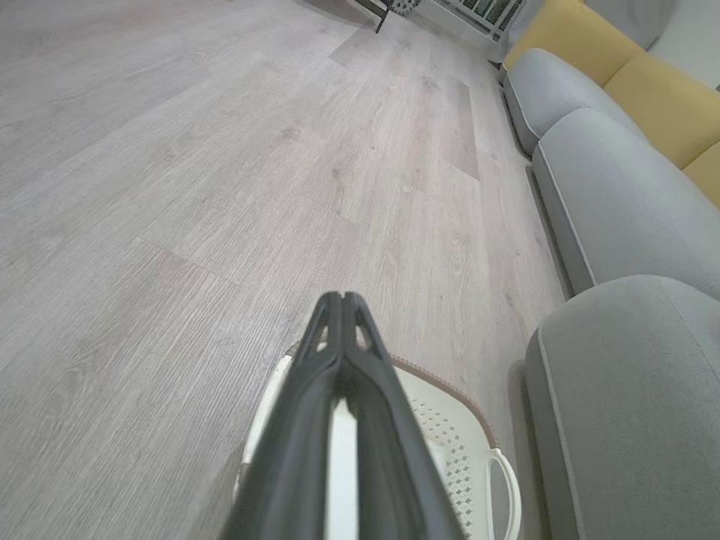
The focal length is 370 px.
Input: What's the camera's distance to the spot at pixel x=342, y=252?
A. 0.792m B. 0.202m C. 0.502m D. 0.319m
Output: A. 0.792m
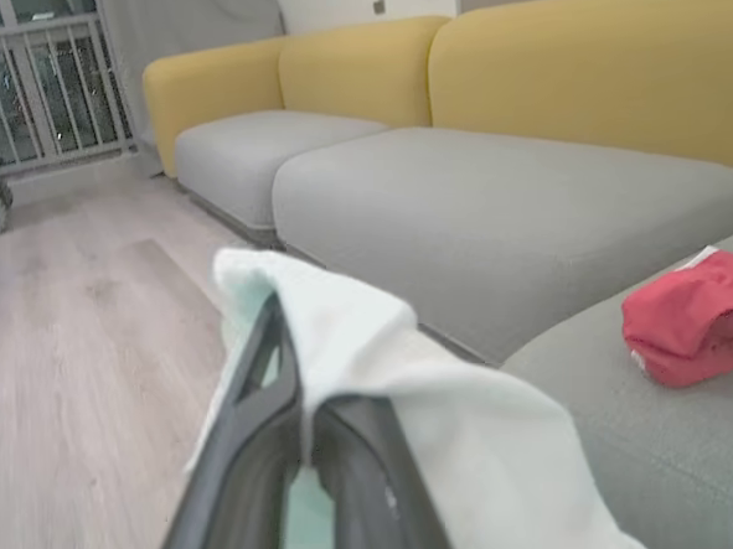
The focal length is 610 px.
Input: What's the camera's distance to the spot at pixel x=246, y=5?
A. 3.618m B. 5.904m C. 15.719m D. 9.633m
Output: A. 3.618m
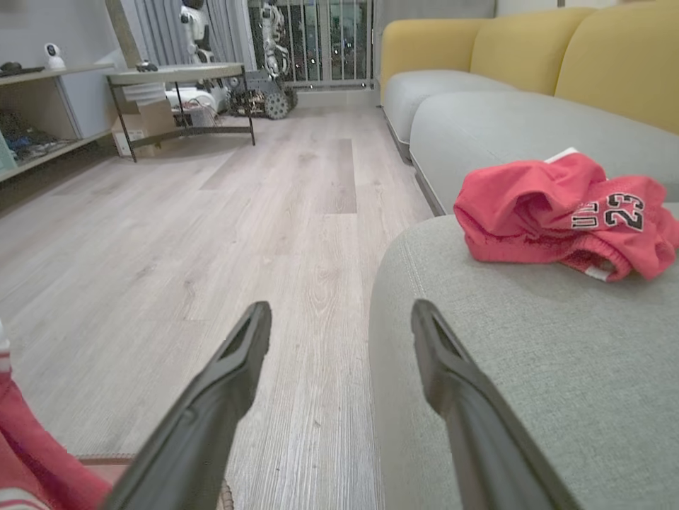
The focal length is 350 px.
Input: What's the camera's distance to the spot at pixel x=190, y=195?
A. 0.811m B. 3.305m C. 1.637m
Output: C. 1.637m
